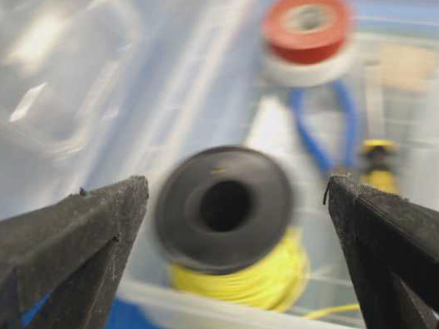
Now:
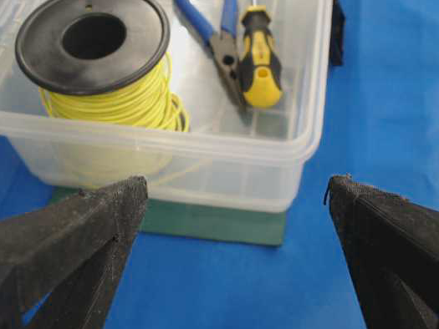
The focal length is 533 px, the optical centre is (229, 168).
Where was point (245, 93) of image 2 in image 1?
hidden
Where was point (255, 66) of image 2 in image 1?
hidden
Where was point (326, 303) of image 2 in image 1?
out of view
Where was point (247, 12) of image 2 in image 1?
[372, 146]
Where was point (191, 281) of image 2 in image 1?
out of view
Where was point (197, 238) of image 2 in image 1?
out of view
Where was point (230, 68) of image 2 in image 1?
hidden
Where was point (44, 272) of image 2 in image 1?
on the gripper
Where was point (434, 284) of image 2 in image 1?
on the gripper
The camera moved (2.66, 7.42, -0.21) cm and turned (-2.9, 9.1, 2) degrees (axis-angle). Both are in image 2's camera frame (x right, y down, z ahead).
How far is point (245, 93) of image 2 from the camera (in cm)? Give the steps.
Same point in image 1: hidden, so can't triangulate
Depth ≈ 36.2 cm
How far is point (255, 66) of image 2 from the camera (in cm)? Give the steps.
Same point in image 1: hidden, so can't triangulate
Depth ≈ 35.7 cm
